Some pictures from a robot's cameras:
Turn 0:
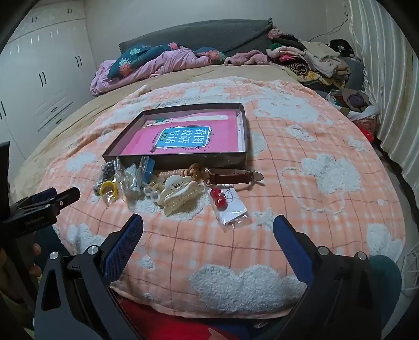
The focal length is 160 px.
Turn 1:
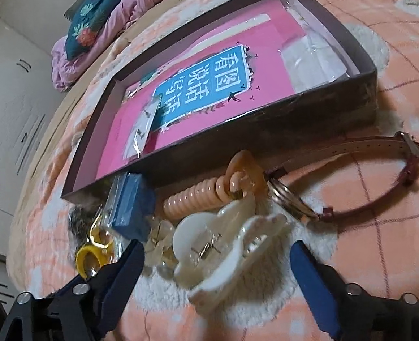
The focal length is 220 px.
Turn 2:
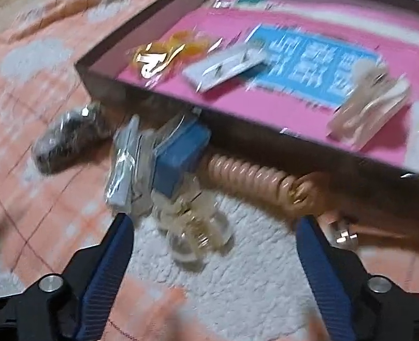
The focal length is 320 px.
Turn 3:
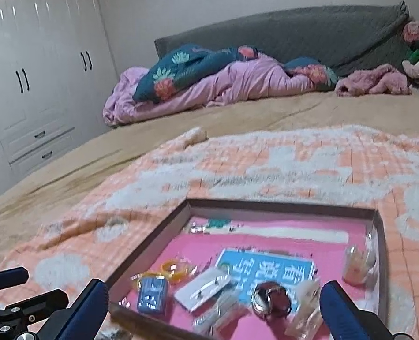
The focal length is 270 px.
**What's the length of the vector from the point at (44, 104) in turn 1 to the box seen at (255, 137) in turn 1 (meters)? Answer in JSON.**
{"estimate_m": 2.781}

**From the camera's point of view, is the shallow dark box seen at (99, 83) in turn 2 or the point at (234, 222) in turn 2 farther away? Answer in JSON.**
{"estimate": "shallow dark box seen at (99, 83) in turn 2"}

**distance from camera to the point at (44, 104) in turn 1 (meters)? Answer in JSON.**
{"estimate_m": 1.961}

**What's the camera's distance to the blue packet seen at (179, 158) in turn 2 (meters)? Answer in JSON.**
{"estimate_m": 0.170}

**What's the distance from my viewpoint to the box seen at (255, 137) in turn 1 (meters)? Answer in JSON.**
{"estimate_m": 0.120}

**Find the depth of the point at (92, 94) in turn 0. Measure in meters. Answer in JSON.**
{"estimate_m": 1.301}

